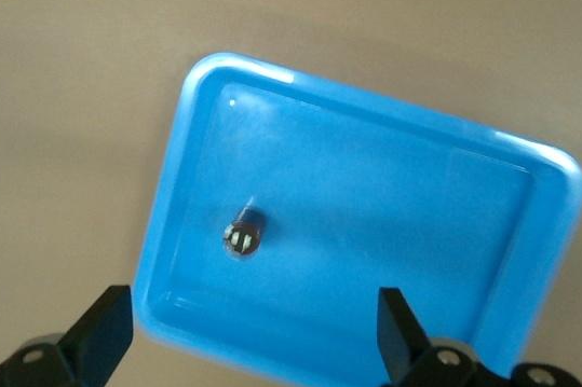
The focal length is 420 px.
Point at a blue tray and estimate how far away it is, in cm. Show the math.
Location: (377, 190)
Endpoints: (158, 188), (542, 301)
Span in the image = sqrt((542 - 158)**2 + (301 - 188)**2) = 400 px
Actual span ~ 33.3 cm
Depth = focal length * actual span / span in the image = 420 * 33.3 / 400 = 35.0 cm
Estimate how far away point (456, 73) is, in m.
0.35
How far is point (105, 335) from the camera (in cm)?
12.8
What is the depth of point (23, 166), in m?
0.39
